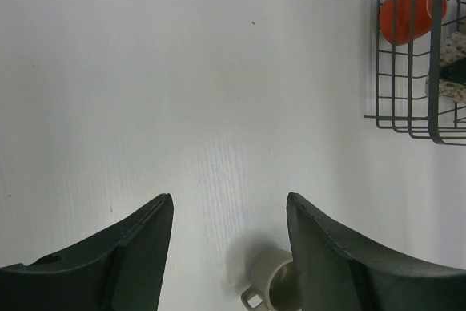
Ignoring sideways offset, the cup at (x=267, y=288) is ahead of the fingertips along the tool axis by 2.8cm.
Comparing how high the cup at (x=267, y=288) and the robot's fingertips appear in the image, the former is lower.
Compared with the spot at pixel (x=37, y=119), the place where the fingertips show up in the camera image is lower.
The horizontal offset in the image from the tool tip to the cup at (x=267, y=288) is 4.2cm right.
